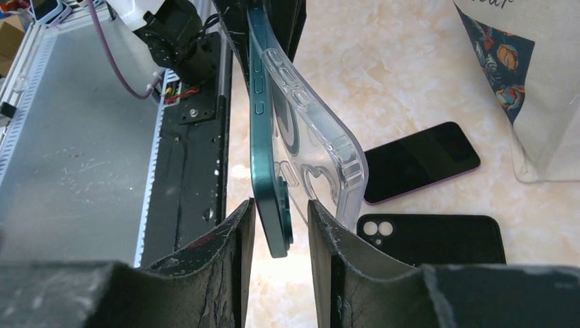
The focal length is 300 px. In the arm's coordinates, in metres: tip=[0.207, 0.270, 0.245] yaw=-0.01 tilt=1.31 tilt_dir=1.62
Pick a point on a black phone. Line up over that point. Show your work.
Black phone: pixel (429, 156)
Going straight down, the gripper lands at: (282, 206)
Gap right in the picture ≈ 0.130 m
Gap up in the picture ≈ 0.120 m
Picture right, in the arm's axes = (cos(yaw), sin(yaw)) = (cos(-0.01), sin(-0.01)) = (1.000, -0.010)
Picture up, in the arm's axes = (-sin(yaw), cos(yaw)) = (0.010, 1.000)
Move = gap right * picture right + gap up * picture up = 0.130 * (1.000, -0.010) + 0.120 * (0.010, 1.000) = (0.131, 0.119) m
Target = tip + move = (0.207, 0.270) + (0.131, 0.119) = (0.338, 0.389) m
Distance to move = sqrt(0.131^2 + 0.119^2) = 0.177 m
Already lined up (within 0.02 m)? 0.177 >= 0.02, so no
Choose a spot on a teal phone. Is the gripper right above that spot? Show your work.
Teal phone: pixel (269, 184)
Going straight down, the gripper lands at: (282, 206)
Gap right in the picture ≈ 0.008 m (measured in the arm's xy plane; from this camera angle, the point appears left of the landing spot)
Gap up in the picture ≈ -0.007 m (measured in the arm's xy plane; from this camera angle, the point appears above the landing spot)
Picture right, in the arm's axes = (cos(yaw), sin(yaw)) = (cos(-0.01), sin(-0.01)) = (1.000, -0.010)
Picture up, in the arm's axes = (-sin(yaw), cos(yaw)) = (0.010, 1.000)
Move = gap right * picture right + gap up * picture up = 0.008 * (1.000, -0.010) + (-0.007) * (0.010, 1.000) = (0.008, -0.007) m
Target = tip + move = (0.207, 0.270) + (0.008, -0.007) = (0.215, 0.263) m
Distance to move = sqrt(0.008^2 + (-0.007)^2) = 0.011 m
Lined up (within 0.02 m)? 0.011 < 0.02, so yes
